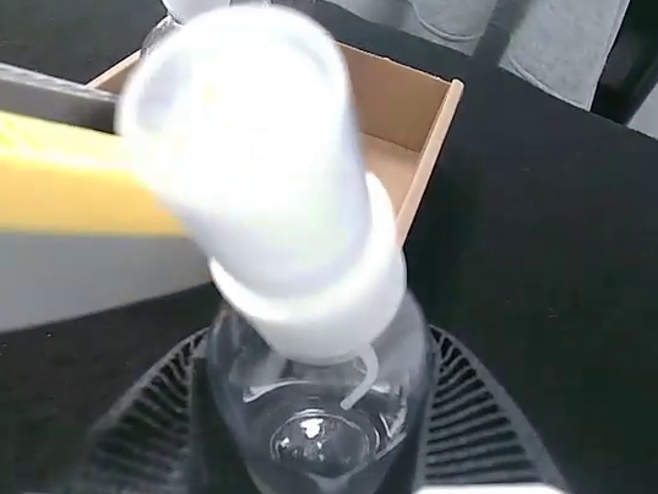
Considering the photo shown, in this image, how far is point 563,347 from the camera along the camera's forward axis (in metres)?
0.254

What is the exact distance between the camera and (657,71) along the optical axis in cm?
133.7

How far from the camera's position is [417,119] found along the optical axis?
0.317m

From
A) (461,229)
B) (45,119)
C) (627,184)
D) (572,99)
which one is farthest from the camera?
(572,99)

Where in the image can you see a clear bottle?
(315, 433)

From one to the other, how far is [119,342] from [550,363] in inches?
7.18

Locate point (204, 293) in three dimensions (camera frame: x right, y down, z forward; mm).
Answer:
(-54, 20, 240)

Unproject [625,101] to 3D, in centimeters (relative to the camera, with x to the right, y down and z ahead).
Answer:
(74.2, -36.5, 140.6)

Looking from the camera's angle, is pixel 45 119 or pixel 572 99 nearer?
pixel 45 119

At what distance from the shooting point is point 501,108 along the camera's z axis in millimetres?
377

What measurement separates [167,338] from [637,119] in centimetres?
163.3

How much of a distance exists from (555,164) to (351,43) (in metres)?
0.166

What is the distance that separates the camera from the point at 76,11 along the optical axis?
371mm

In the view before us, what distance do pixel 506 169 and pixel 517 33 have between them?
303 millimetres

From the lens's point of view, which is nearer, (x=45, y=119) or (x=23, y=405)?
(x=45, y=119)

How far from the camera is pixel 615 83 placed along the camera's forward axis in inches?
54.97

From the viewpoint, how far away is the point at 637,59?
1339 mm

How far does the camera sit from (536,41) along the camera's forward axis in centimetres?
54.9
